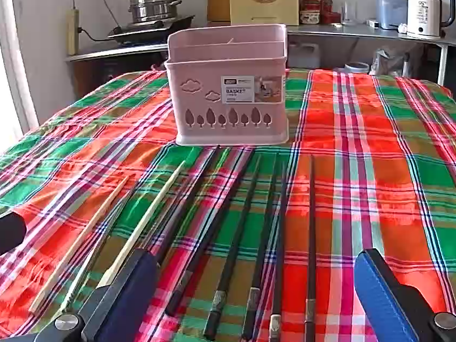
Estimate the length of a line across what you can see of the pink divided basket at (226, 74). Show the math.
True size ≈ 13.9 cm
Opposite edges: (169, 86), (283, 84)
Size in the image = sqrt((283 - 169)^2 + (86 - 84)^2) = 114 px
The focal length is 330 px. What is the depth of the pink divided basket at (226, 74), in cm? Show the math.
Distance = focal length * true size / size in the image = 330 * 13.9 / 114 = 40.2 cm
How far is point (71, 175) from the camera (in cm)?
36.9
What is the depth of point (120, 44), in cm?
140.7
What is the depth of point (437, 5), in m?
1.045
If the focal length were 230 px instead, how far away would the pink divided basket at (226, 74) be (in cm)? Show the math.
Distance = focal length * true size / size in the image = 230 * 13.9 / 114 = 28.0 cm
